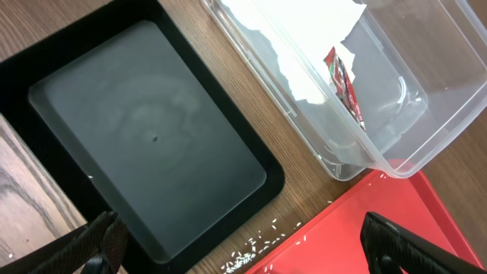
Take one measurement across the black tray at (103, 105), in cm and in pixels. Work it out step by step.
Actual span: about 29.1 cm
Edges: (60, 31), (218, 243)
Span in the image = sqrt((218 - 60)^2 + (243 - 31)^2) = 264 px
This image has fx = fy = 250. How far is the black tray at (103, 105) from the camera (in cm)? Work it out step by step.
Depth = focal length * actual span / span in the image = 250 * 29.1 / 264 = 27.6 cm
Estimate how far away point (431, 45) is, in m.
0.304
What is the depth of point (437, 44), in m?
0.296
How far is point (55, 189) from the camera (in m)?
0.267
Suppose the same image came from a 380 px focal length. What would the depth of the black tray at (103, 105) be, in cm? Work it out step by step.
Depth = focal length * actual span / span in the image = 380 * 29.1 / 264 = 41.9 cm
